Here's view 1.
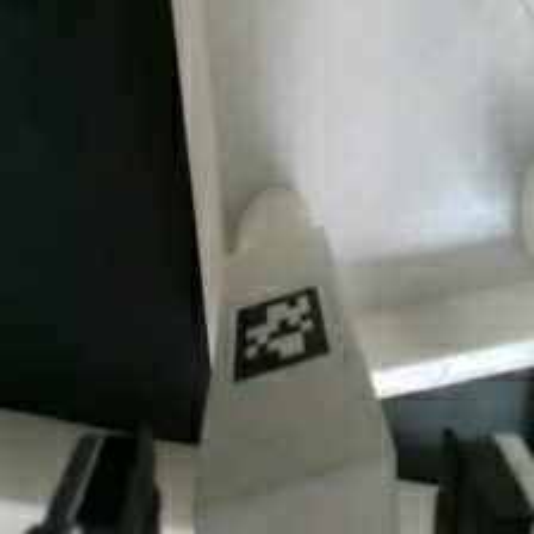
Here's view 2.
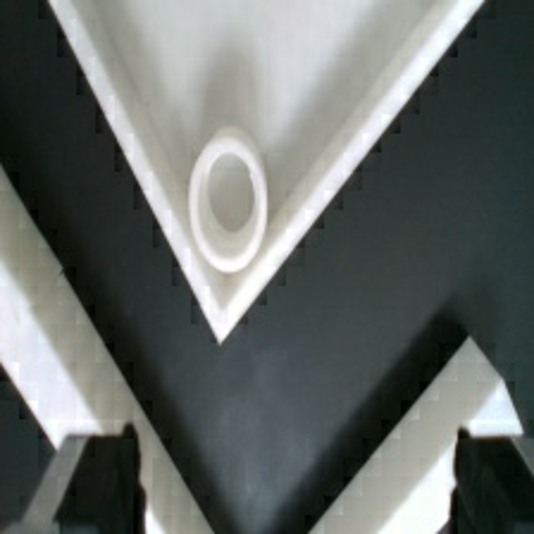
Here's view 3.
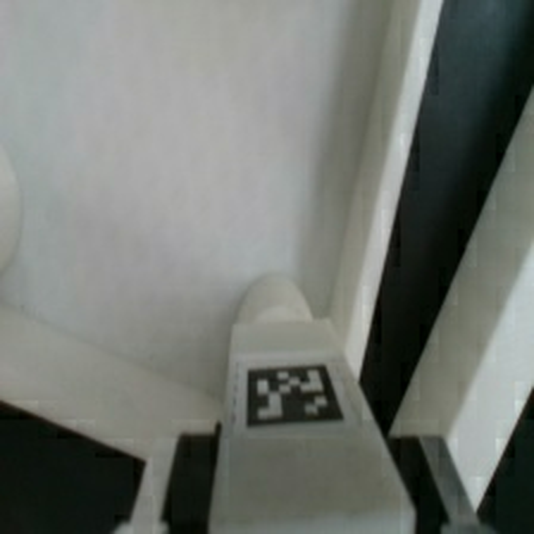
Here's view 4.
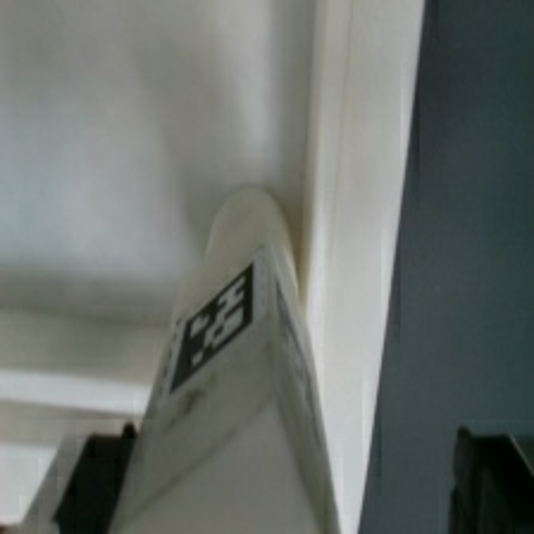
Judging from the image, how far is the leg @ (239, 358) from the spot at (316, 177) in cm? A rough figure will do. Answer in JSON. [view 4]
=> {"estimate_cm": 6}
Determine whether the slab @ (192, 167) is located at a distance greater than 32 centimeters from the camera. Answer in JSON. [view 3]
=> {"estimate": false}
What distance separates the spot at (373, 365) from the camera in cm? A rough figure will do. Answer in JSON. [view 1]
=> {"estimate_cm": 13}
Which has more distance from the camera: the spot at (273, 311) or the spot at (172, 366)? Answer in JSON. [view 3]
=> {"estimate": "spot at (172, 366)"}
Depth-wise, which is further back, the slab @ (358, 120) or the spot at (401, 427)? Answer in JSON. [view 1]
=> {"estimate": "spot at (401, 427)"}
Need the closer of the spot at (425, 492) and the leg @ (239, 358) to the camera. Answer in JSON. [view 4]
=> {"estimate": "leg @ (239, 358)"}
